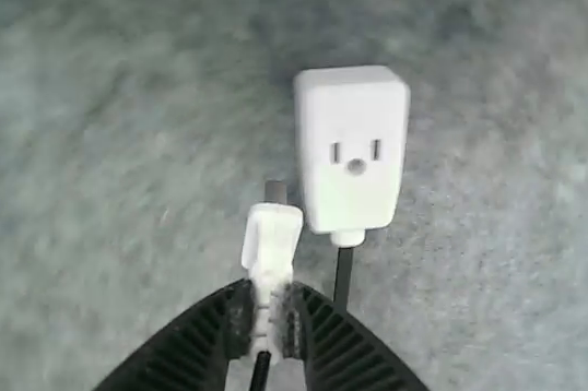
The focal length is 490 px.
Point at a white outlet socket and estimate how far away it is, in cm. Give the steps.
Pixel: (351, 151)
Endpoints: (351, 67), (356, 232)
Apparent span = sqrt((356 - 351)^2 + (232 - 67)^2) = 165 px
Real span ≈ 5.2 cm
Depth = focal length * real span / apparent span = 490 * 5.2 / 165 = 15.4 cm
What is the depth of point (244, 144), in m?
0.164
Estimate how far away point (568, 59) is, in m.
0.178
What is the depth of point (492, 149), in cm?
18.6
